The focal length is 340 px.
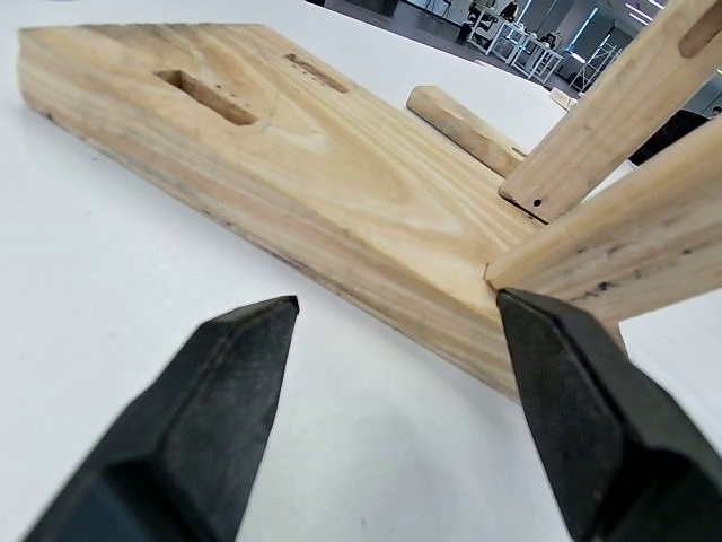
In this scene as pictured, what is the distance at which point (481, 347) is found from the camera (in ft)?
0.434

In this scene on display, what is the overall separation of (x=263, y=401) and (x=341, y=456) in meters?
0.036

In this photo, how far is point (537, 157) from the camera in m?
0.218

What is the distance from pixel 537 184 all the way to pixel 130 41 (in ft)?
0.736

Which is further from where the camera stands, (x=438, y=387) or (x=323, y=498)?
(x=438, y=387)

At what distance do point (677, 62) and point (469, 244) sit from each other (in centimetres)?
15.4

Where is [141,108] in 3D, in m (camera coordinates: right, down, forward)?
(-0.082, -0.061, 0.116)

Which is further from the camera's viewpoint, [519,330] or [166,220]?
[166,220]

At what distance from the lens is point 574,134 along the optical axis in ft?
0.677

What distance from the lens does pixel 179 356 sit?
62 millimetres

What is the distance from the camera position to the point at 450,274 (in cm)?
13.1

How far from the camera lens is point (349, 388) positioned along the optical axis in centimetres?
11.4

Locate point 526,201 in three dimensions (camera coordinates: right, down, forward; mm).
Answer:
(98, -59, 230)

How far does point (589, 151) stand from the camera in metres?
0.208

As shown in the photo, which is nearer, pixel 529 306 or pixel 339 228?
pixel 529 306

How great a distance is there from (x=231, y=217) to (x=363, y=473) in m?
0.102

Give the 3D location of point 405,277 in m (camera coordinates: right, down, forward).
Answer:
(0.009, -0.004, 0.124)

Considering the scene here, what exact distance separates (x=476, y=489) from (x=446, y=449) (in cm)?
1.4

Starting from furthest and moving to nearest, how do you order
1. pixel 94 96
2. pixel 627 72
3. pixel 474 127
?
1. pixel 474 127
2. pixel 627 72
3. pixel 94 96

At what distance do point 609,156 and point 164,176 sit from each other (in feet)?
0.775

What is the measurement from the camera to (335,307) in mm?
135

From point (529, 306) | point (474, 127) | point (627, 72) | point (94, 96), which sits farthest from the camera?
point (474, 127)

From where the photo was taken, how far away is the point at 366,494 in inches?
3.81
